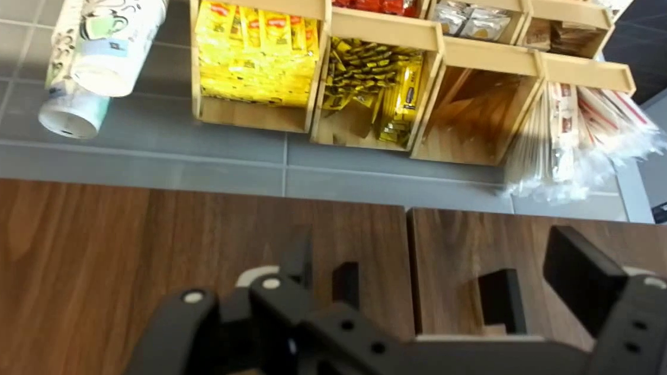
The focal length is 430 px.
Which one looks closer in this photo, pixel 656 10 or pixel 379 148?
pixel 379 148

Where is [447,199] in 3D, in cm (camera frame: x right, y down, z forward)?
(18.2, 1.9, 68.8)

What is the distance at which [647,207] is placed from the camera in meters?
0.771

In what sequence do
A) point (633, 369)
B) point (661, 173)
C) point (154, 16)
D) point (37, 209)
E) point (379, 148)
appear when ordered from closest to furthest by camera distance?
1. point (633, 369)
2. point (37, 209)
3. point (154, 16)
4. point (379, 148)
5. point (661, 173)

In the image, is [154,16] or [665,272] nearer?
[665,272]

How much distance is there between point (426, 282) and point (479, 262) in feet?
0.145

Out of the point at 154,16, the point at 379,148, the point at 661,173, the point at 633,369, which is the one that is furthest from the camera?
the point at 661,173

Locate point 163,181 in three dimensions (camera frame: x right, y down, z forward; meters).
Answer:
(-0.247, -0.009, 0.641)

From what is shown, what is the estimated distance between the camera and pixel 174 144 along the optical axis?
2.186 ft

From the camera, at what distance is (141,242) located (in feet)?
0.857

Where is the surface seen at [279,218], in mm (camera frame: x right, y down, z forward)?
(-35, 21, 285)

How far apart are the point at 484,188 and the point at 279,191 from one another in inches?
13.34

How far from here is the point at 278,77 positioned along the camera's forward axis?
60.5 cm

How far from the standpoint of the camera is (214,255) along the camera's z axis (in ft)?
0.876

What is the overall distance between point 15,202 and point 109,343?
100mm

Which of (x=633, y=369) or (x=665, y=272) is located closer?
(x=633, y=369)

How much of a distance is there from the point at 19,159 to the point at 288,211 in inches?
20.45

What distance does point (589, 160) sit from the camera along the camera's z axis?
658 mm

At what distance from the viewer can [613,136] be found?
0.624 m

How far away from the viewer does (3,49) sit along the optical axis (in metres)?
0.668

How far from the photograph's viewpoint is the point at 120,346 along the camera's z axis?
9.35 inches

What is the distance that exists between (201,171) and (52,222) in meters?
0.405

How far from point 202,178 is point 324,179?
0.184m
